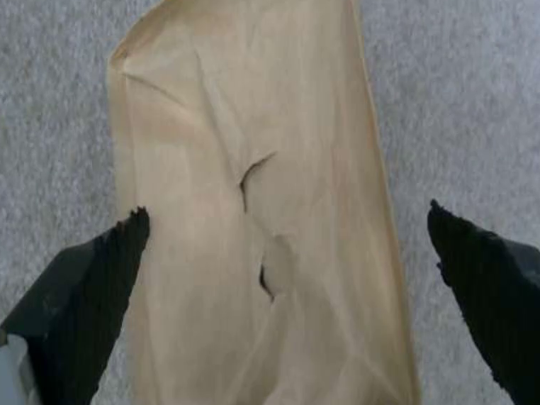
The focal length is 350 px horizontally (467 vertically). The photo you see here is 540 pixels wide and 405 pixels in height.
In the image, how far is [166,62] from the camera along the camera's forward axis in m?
0.167

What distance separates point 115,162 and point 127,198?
0.058ft

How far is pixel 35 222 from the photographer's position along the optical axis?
0.167 meters

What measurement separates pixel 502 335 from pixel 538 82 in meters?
0.194

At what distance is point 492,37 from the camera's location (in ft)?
0.740

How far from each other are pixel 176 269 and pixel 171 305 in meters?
0.013

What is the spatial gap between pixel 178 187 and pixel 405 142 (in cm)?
13.2

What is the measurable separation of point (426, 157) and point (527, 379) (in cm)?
13.8

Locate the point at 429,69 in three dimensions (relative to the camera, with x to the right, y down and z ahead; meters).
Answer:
(0.098, -0.061, 0.215)

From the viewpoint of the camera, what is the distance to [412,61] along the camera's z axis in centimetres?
21.4

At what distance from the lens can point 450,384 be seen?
192 mm

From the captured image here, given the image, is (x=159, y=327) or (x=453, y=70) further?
(x=453, y=70)

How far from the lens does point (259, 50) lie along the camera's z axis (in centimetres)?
17.8

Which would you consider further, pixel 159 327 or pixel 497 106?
pixel 497 106

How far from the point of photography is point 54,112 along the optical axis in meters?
0.175

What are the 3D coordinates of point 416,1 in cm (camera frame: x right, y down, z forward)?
(9.1, -9.3, 22.0)

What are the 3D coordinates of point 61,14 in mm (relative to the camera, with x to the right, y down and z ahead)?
(-110, -74, 182)

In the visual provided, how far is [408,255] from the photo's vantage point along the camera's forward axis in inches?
7.82

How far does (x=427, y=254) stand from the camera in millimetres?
201

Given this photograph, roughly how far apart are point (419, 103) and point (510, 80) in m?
0.066
